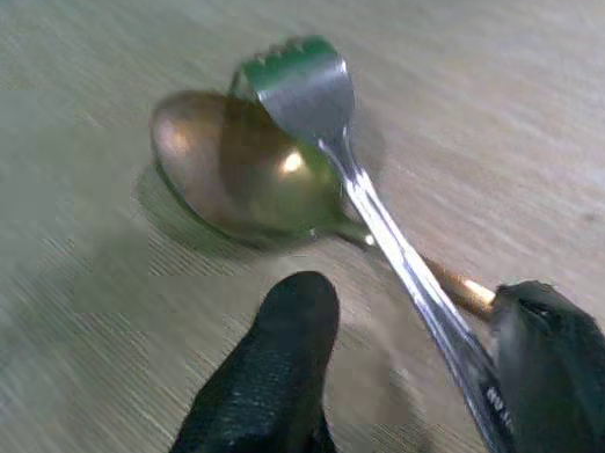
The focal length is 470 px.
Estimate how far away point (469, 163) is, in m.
0.15
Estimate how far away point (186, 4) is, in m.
0.20
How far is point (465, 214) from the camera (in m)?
0.14
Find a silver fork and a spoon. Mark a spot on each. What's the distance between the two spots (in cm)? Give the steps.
Silver fork: at (299, 80), depth ≈ 14.5 cm
Spoon: at (259, 184), depth ≈ 13.5 cm
Gap across the image ≈ 3.5 cm
Depth gap = 14.5 − 13.5 = 1.0 cm
Straight-line distance = √(gap across the image² + depth gap²) = √(3.5² + 1.0²) = 3.6 cm
